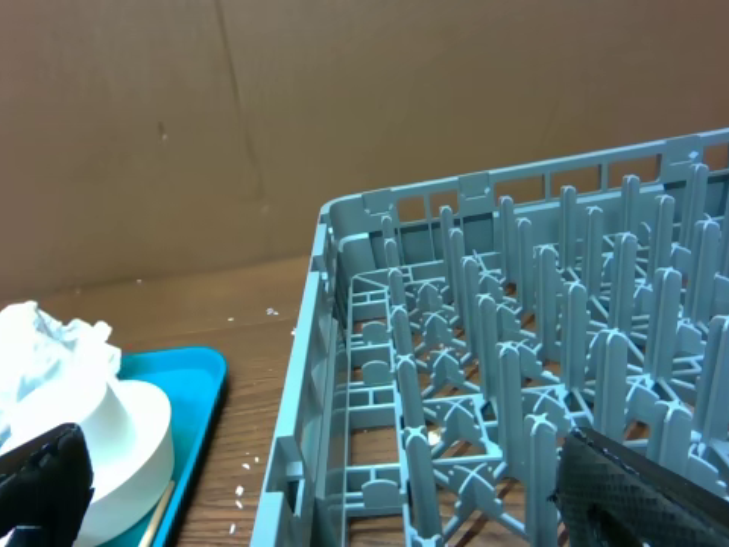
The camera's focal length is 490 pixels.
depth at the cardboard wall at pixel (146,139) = 58.1 centimeters
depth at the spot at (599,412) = 26.5 centimeters
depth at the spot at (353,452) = 33.9 centimeters
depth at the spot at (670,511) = 6.9 centimeters
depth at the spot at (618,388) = 25.3 centimeters
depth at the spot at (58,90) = 55.5 centimeters
